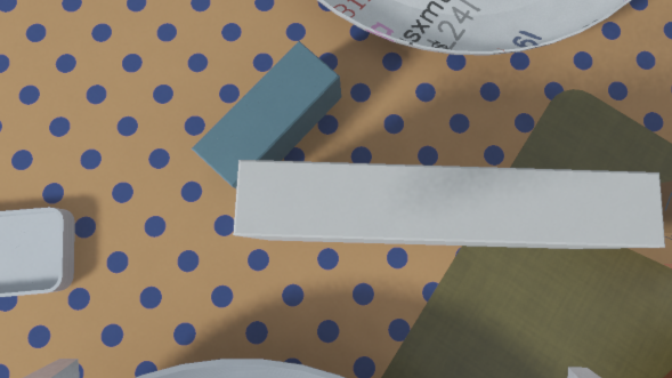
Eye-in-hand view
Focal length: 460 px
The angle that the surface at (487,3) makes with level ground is 0 degrees.
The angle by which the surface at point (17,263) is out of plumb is 90 degrees.
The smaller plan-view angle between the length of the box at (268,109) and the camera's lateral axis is 47 degrees.
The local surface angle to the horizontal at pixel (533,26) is 21 degrees.
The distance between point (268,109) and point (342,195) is 2.8 in.
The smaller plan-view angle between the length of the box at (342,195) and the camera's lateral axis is 2 degrees.
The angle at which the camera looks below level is 82 degrees.
